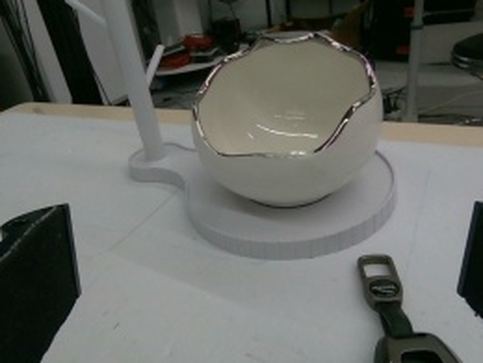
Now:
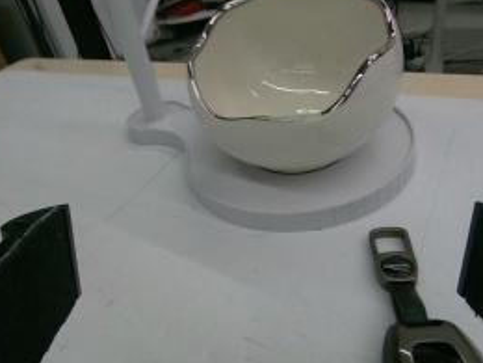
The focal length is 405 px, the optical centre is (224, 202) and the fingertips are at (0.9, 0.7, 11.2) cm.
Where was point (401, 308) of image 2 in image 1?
[389, 323]
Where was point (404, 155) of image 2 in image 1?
[385, 192]
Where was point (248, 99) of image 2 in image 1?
[244, 140]
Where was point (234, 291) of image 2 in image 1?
[235, 313]
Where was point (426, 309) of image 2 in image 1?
[411, 324]
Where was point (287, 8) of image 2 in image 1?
[280, 62]
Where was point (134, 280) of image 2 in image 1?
[139, 304]
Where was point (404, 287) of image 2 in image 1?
[390, 306]
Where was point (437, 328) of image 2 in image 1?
[422, 339]
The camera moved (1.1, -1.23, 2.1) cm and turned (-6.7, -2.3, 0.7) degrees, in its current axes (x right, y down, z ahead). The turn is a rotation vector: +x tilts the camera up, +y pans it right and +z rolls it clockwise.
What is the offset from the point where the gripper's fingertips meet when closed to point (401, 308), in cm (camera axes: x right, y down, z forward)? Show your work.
In image 1: (389, 323)
Lens distortion: small
Corrected for the turn = (389, 323) rotated by (6.7, 2.3, -0.7) degrees = (405, 272)
Disparity in y = 272 - 308 = -36 px
Pixels from centre = 272 - 202 = 70 px
Depth = (focal length × move down - pixels from centre × move ahead) / disparity = (405 × (-1.23) - 70 × 2.1) / (-36) = (-498.15 - 147) / (-36) = -645.15 / (-36) = 17.9 cm
Right of the camera = (x - centre x) × depth / focal length = (401 - 224) × 17.9 / 405 = 7.8 cm
Down from the camera = (y - centre y) × depth / focal length = (308 - 202) × 17.9 / 405 = 4.7 cm
From the fingertips = (right, down, depth) - fingertips = (7.8, 4.7, 17.9) - (0.9, 0.7, 11.2) = (6.9, 4.0, 6.7) cm
Between the fingers? no
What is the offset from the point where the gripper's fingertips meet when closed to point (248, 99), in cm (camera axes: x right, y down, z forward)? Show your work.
In image 1: (244, 140)
Lens distortion: small
Corrected for the turn = (244, 140) rotated by (6.7, 2.3, -0.7) degrees = (260, 90)
Disparity in x = 260 - 248 = 12 px
Pixels from centre = 260 - 224 = 36 px
Depth = (focal length × move right - pixels from centre × move ahead) / disparity = (405 × 1.1 - 36 × 2.1) / 12 = (445.5 - 75.6) / 12 = 369.9 / 12 = 30.8 cm
Right of the camera = (x - centre x) × depth / focal length = (248 - 224) × 30.8 / 405 = 1.8 cm
Down from the camera = (y - centre y) × depth / focal length = (99 - 202) × 30.8 / 405 = -7.8 cm
From the fingertips = (right, down, depth) - fingertips = (1.8, -7.8, 30.8) - (0.9, 0.7, 11.2) = (0.9, -8.5, 19.6) cm
Between the fingers? no
